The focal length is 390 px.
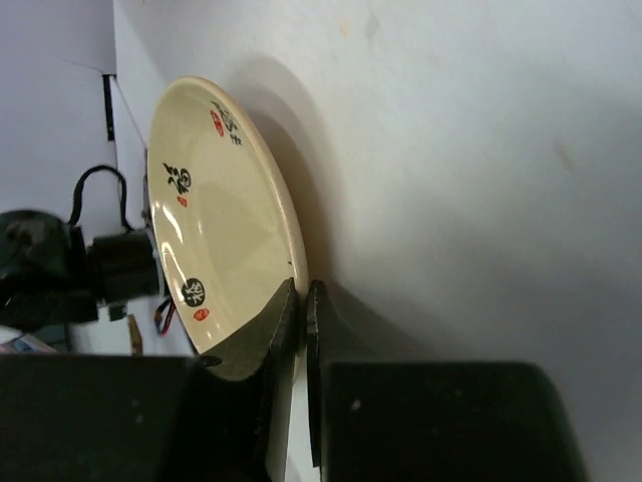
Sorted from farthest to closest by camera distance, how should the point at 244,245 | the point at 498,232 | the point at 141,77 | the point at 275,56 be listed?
the point at 141,77 → the point at 244,245 → the point at 275,56 → the point at 498,232

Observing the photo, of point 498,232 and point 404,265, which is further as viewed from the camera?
point 404,265

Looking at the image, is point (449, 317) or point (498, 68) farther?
point (449, 317)

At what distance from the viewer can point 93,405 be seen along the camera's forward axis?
0.032 meters

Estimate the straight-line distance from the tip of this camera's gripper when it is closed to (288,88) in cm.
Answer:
8.0

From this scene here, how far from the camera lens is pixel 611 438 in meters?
0.076

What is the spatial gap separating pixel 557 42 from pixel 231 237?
16.4 centimetres

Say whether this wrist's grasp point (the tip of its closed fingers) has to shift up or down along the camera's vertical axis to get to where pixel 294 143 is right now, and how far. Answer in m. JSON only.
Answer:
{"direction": "up", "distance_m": 0.059}

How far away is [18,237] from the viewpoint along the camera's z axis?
287mm

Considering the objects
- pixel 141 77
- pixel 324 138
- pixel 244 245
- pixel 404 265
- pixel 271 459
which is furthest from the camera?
pixel 141 77

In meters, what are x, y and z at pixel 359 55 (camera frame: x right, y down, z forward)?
(0.012, -0.058, 0.119)

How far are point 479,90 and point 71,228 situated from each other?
348 mm

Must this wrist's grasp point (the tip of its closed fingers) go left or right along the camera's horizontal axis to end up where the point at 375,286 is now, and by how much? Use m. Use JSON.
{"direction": "right", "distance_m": 0.024}

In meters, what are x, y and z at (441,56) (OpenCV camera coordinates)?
(0.029, -0.046, 0.095)

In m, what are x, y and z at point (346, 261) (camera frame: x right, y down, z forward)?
(0.009, 0.005, 0.141)

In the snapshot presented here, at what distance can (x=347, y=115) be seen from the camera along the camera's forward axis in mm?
129

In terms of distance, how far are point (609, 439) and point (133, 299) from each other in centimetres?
35.3

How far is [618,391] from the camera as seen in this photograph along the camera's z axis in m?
0.073

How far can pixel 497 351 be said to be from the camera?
0.309ft

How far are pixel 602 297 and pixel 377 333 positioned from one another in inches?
2.79

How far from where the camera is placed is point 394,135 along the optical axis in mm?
112

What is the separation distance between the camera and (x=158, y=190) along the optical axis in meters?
0.236

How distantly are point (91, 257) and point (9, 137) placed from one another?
0.344m

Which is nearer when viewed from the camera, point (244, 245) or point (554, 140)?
point (554, 140)

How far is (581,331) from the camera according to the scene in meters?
0.077

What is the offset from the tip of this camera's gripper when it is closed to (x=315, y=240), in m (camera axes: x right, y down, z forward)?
(0.004, -0.019, 0.007)

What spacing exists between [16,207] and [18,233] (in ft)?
1.229
